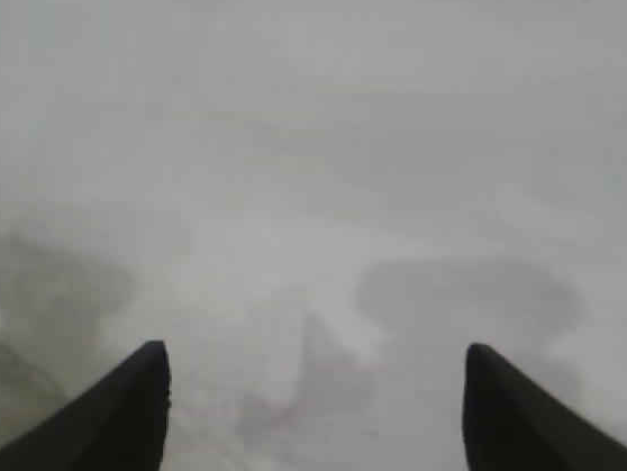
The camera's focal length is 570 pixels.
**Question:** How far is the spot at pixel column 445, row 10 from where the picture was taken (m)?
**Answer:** Its depth is about 0.291 m.

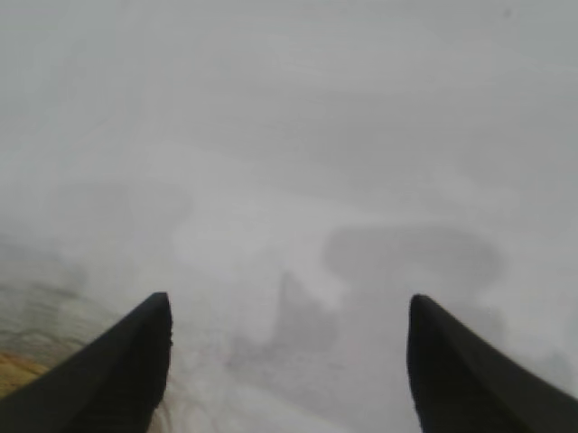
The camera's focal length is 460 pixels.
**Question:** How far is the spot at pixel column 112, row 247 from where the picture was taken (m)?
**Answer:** Its depth is about 0.311 m.

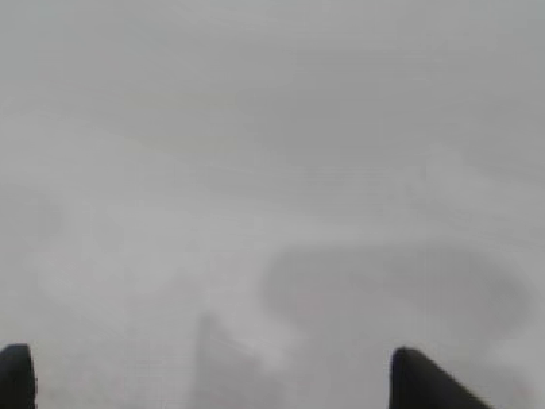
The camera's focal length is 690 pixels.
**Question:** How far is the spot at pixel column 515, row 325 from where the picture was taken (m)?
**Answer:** Its depth is about 0.252 m.

